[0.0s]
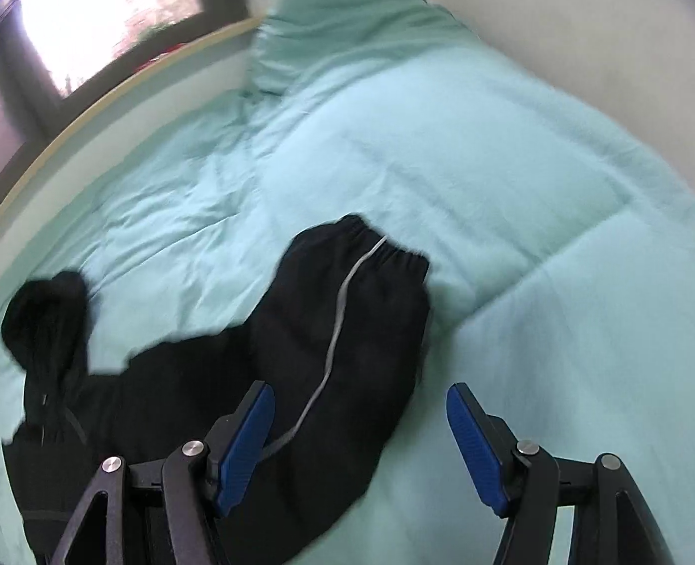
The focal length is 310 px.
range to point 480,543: 155 mm
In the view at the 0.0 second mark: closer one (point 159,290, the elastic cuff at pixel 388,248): the elastic cuff at pixel 388,248
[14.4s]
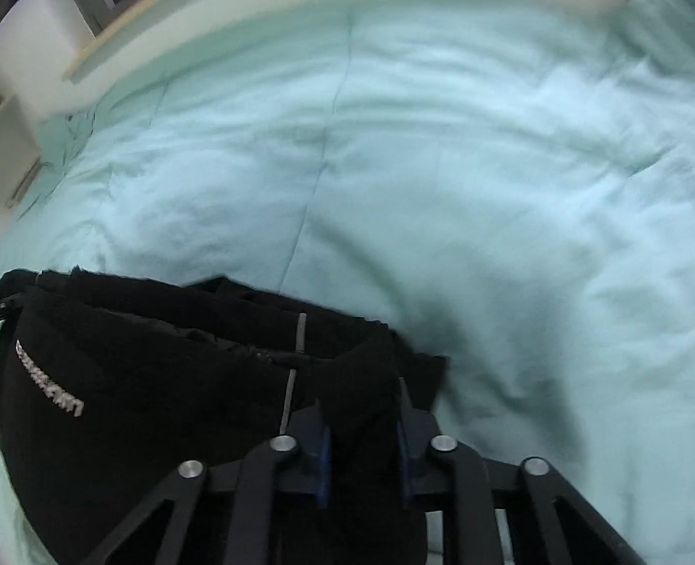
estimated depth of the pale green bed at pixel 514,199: 205 mm
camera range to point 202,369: 140 mm
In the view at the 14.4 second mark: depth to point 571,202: 192 mm
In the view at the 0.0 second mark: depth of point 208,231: 449 mm
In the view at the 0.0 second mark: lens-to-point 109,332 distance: 404 mm
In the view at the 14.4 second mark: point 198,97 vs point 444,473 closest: point 444,473
